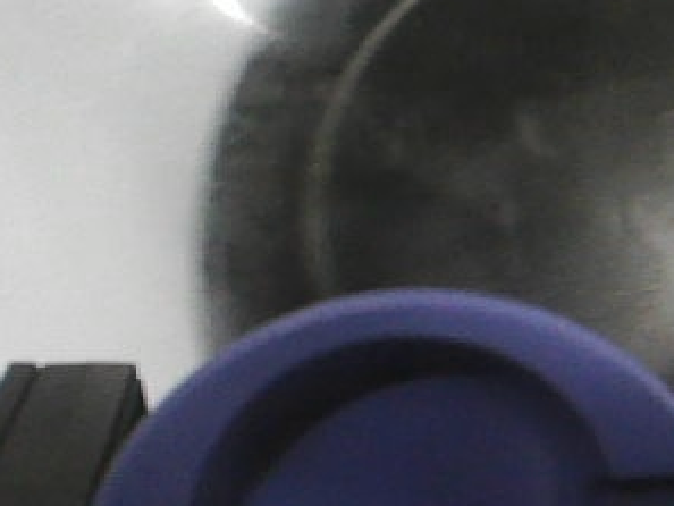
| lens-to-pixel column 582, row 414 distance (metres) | 0.094 |
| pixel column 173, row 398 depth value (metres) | 0.092 |
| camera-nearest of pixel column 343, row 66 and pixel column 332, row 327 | pixel column 332, row 327 |
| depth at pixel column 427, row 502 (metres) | 0.098 |
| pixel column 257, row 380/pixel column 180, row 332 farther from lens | pixel column 180, row 332 |
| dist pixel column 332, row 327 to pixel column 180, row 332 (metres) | 0.210 |
